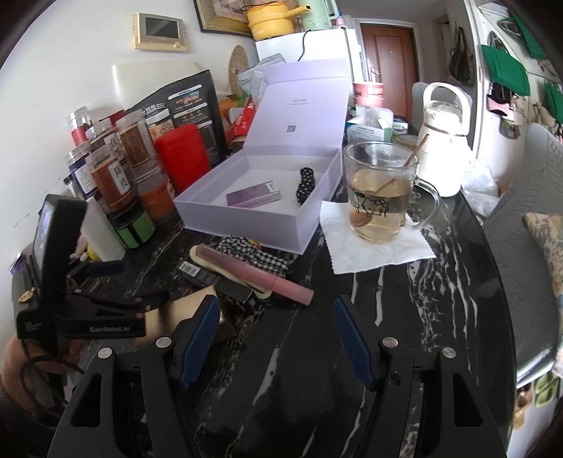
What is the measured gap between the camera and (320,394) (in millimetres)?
143

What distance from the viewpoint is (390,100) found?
2755mm

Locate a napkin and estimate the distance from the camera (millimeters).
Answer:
(384, 247), 245 millimeters

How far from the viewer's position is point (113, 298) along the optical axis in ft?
0.474

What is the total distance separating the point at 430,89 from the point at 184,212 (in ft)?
1.556

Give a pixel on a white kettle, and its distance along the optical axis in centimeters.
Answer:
(443, 141), 23.3 centimeters

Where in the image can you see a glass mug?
(380,201)

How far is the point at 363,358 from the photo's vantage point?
2.79 inches

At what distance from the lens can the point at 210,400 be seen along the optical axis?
0.151 metres

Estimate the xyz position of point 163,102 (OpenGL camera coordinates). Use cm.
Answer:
(-27.7, 33.6, -39.5)

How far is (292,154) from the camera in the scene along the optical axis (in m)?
0.417

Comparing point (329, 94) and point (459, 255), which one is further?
point (329, 94)

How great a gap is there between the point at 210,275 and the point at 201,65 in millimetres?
825

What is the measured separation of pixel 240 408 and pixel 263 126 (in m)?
0.503

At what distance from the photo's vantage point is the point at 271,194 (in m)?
0.353

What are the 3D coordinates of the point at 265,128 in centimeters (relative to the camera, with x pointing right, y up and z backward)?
(-2.5, 25.1, -44.1)

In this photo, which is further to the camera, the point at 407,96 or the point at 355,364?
the point at 407,96

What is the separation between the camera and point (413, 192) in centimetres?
32.1

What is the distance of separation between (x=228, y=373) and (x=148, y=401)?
148 millimetres
